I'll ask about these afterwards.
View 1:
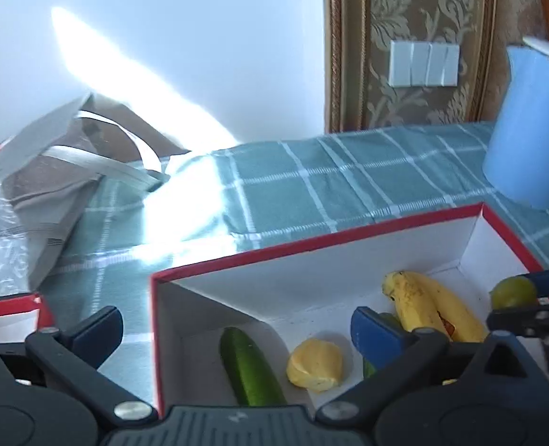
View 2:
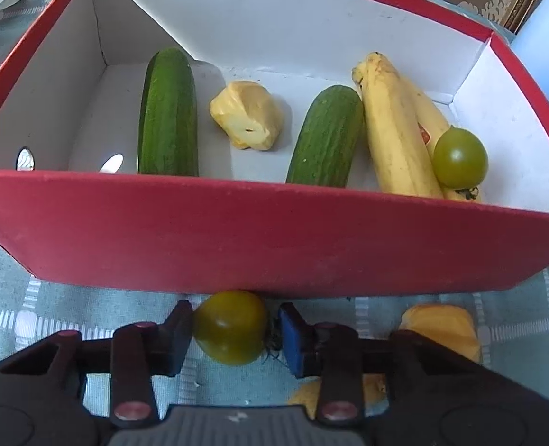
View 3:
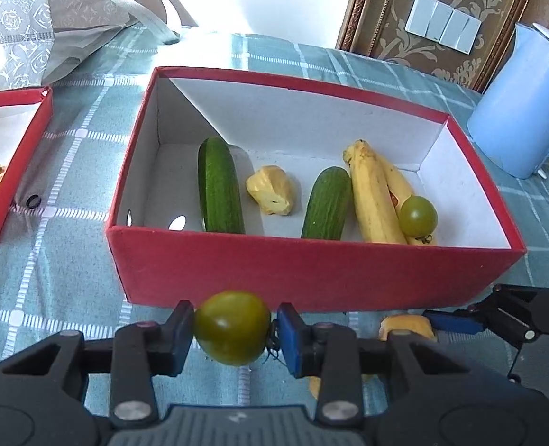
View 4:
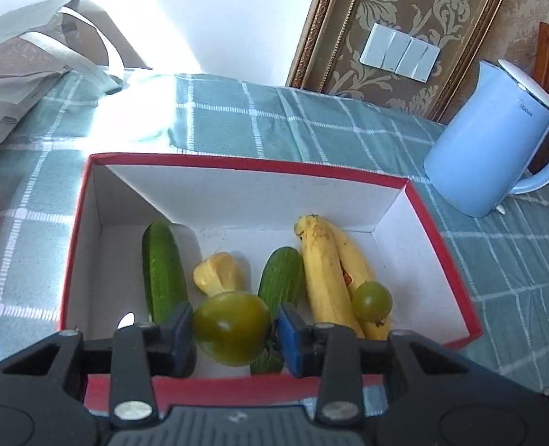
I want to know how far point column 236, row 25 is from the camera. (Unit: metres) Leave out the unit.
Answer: 0.616
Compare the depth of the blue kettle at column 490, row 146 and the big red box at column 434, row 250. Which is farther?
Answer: blue kettle
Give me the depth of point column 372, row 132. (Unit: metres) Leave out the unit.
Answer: 0.566
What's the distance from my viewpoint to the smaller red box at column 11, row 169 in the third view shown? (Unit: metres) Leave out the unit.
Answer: 0.251
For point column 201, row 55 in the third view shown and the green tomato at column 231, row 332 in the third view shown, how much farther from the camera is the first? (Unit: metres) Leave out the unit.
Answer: 0.336
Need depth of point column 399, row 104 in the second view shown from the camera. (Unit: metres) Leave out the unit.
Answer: 0.203
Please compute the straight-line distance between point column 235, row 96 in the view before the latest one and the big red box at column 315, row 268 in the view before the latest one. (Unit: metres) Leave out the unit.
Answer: 0.185
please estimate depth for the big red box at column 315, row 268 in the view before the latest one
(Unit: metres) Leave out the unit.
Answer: 0.213
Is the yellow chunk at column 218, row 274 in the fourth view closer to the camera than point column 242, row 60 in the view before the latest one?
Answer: yes
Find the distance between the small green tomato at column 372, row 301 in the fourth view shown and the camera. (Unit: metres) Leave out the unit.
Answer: 0.282
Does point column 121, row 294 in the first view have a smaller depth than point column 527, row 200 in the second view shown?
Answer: no
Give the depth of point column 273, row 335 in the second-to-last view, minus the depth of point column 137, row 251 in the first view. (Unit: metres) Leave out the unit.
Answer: -0.239
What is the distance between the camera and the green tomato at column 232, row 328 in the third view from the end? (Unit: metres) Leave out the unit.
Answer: 0.134
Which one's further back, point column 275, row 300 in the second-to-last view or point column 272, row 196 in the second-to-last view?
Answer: point column 272, row 196 in the second-to-last view
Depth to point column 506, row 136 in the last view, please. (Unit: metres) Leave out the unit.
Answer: 0.422
